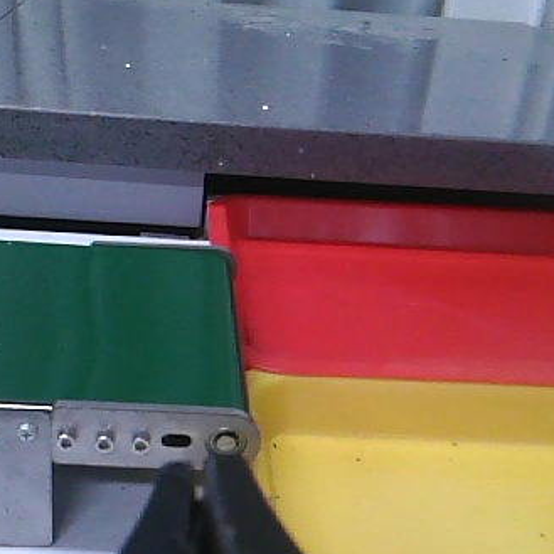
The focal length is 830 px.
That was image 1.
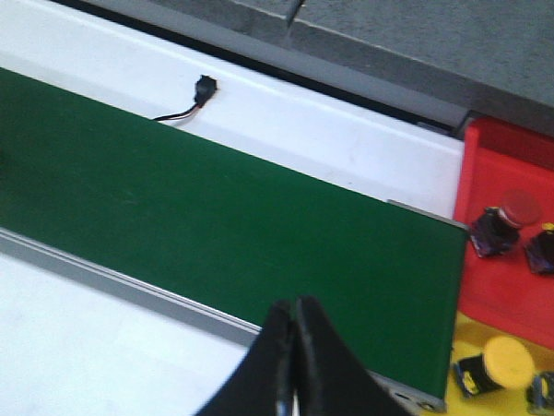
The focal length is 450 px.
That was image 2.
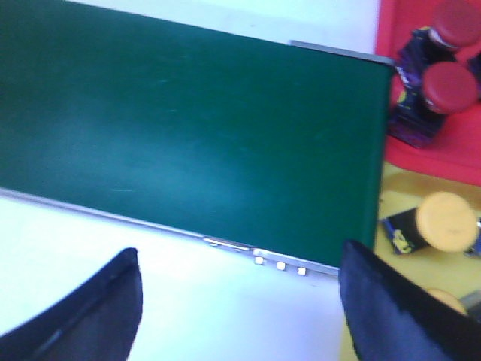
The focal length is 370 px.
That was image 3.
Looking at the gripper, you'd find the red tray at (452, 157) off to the right in this shot.
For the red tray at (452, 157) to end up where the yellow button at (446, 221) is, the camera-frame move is 0.05 m to the left, 0.04 m down and 0.08 m back.
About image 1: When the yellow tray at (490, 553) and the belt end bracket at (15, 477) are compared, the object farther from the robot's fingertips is the yellow tray.
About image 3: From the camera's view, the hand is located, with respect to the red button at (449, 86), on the left.
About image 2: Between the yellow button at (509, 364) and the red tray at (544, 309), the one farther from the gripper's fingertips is the red tray.
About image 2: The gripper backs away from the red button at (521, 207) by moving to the left.
